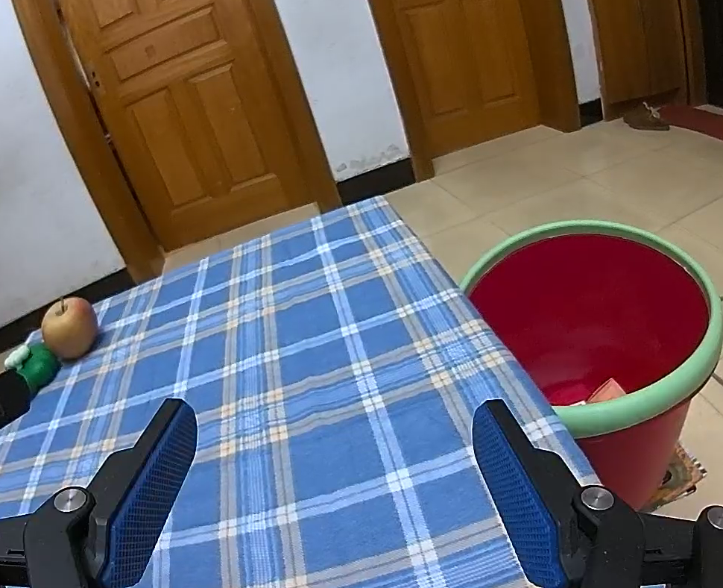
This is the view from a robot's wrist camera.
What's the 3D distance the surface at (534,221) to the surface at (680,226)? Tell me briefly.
~20.8 in
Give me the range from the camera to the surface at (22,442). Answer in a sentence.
I'd estimate 13.7 in.
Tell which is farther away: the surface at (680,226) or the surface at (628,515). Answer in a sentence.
The farther one is the surface at (680,226).
